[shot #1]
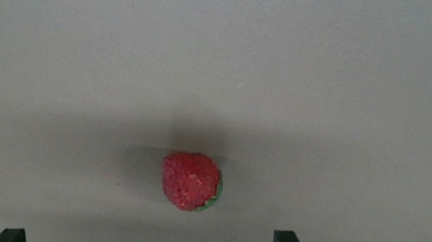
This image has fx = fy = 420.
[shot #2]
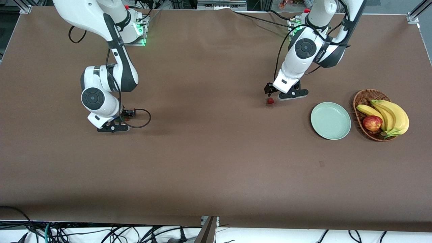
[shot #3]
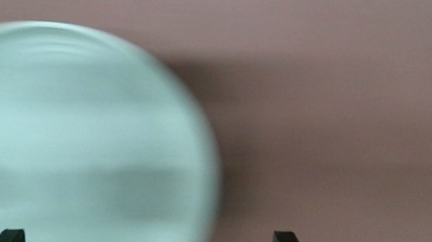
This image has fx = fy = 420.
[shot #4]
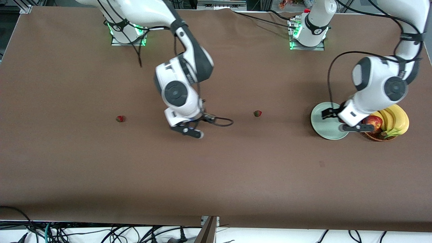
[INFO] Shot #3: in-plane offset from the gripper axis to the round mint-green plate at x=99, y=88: Left: 4 cm, up: 5 cm.
